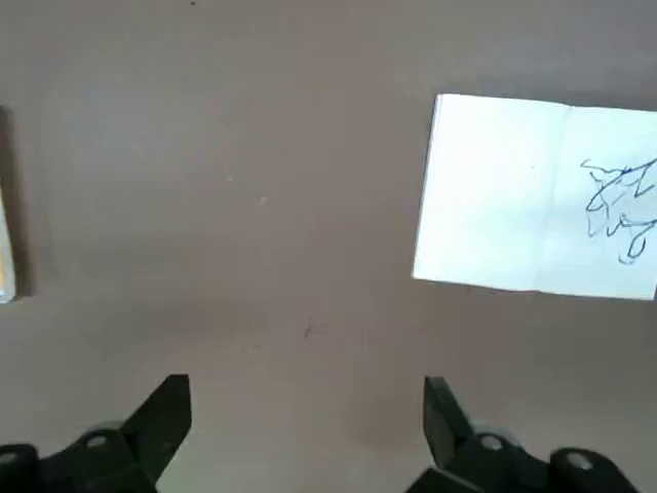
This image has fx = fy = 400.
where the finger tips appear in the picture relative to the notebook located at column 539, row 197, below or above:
below
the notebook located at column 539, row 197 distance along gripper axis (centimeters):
30.6
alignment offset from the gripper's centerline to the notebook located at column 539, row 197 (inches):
right 9.4 / up 2.9
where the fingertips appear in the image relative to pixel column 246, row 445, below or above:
above
